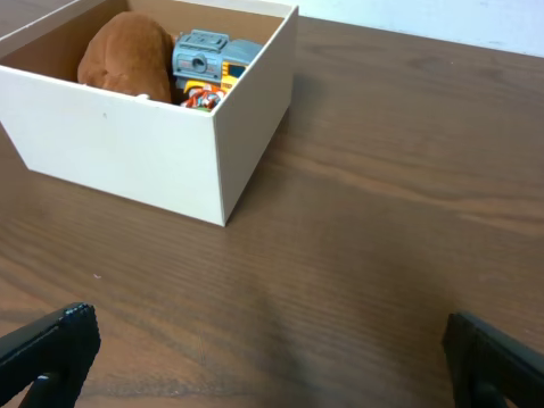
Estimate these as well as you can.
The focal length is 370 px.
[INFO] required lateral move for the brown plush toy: left
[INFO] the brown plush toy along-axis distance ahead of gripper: 0.256 meters
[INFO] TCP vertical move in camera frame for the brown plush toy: up
